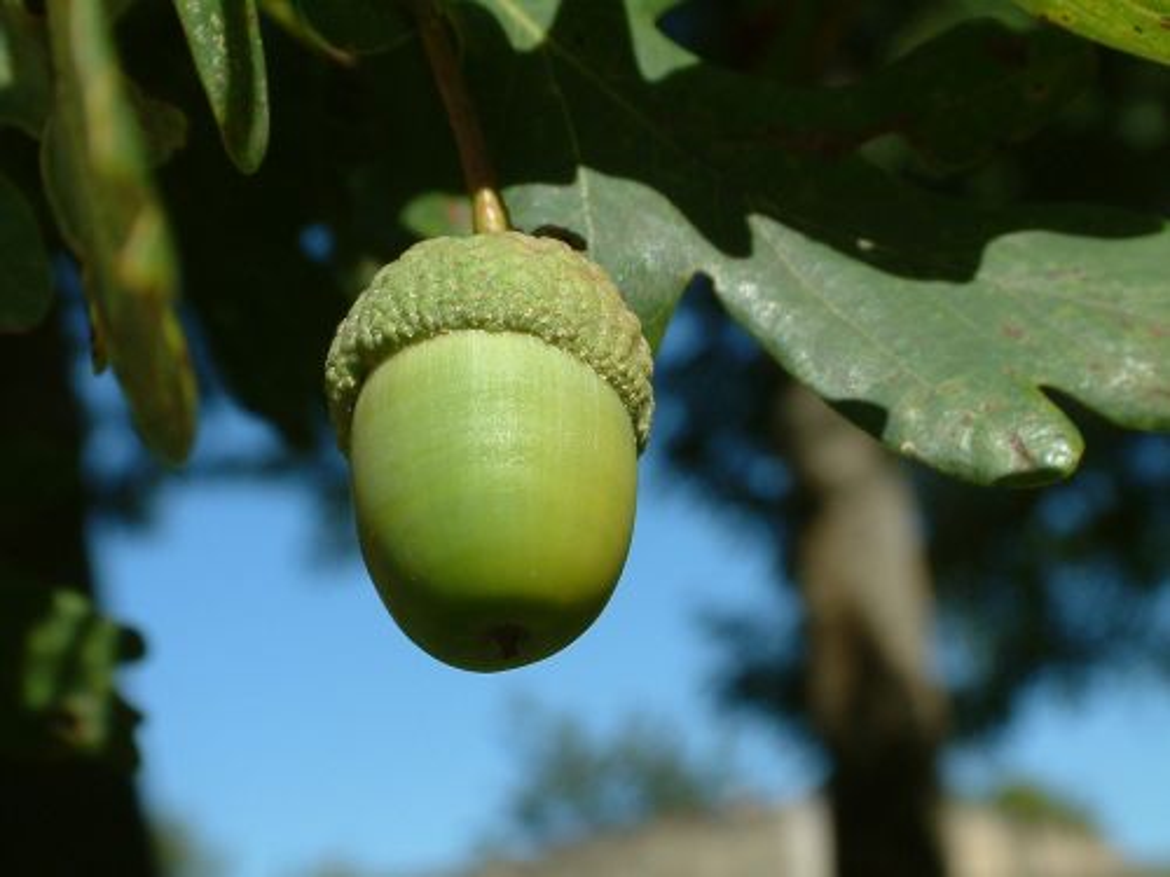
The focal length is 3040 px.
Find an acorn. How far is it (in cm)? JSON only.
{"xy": [490, 443], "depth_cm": 17.1}
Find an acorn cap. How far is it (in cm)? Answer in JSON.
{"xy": [492, 305], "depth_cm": 17.8}
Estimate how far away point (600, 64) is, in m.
0.218
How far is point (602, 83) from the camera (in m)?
0.216
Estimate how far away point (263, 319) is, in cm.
25.1
